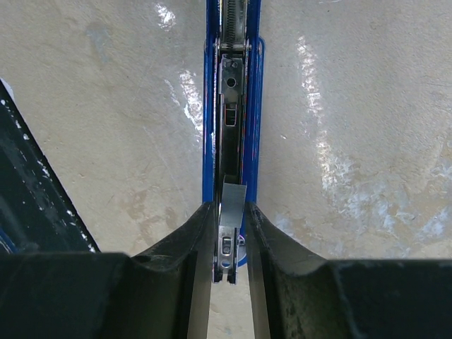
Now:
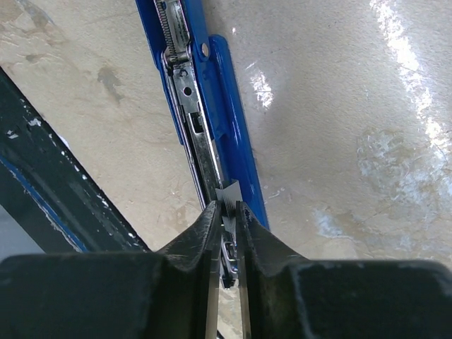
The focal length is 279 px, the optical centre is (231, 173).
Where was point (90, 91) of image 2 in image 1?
[69, 42]
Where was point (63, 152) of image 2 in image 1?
[3, 102]
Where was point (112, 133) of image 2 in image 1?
[83, 96]
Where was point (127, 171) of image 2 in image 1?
[88, 141]
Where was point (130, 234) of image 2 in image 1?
[69, 211]
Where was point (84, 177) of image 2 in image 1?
[25, 137]
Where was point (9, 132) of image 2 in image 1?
out of view
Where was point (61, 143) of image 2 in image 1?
[3, 90]
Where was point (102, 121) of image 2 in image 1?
[73, 80]
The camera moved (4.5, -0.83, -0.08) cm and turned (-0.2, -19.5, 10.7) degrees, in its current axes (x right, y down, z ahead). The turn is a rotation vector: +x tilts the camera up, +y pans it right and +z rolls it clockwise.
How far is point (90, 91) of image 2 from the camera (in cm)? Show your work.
Match in image 1: (69, 42)
Lens distortion: small
With the camera's turn undone = (69, 42) rotated by (0.2, 19.5, -10.7) degrees = (160, 78)
Parallax in x = 160 - 90 = 70 px
Pixels from centre = 160 - 231 = -71 px
Depth = (focal length * move right - pixels from centre * move ahead) / parallax = (279 * 4.5 - (-71) * (-0.08)) / 70 = (1255.5 - 5.68) / 70 = 1249.82 / 70 = 17.9 cm
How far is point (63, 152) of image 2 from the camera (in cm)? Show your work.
Match in image 1: (3, 102)
Lens distortion: small
With the camera's turn undone = (3, 102) rotated by (0.2, 19.5, -10.7) degrees = (123, 142)
Parallax in x = 123 - 63 = 60 px
Pixels from centre = 123 - 231 = -108 px
Depth = (focal length * move right - pixels from centre * move ahead) / parallax = (279 * 4.5 - (-108) * (-0.08)) / 60 = (1255.5 - 8.64) / 60 = 1246.86 / 60 = 20.8 cm
